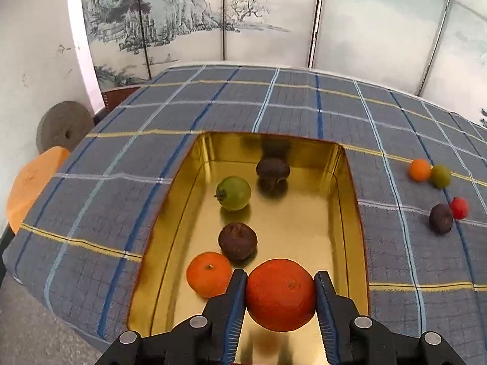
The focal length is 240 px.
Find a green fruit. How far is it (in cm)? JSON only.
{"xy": [234, 193], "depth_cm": 23.3}
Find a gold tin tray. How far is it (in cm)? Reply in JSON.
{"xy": [350, 200], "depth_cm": 22.7}
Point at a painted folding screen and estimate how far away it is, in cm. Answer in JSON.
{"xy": [355, 18], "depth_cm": 62.6}
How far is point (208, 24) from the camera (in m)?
0.85
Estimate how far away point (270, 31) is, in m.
0.79
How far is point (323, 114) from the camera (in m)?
0.40
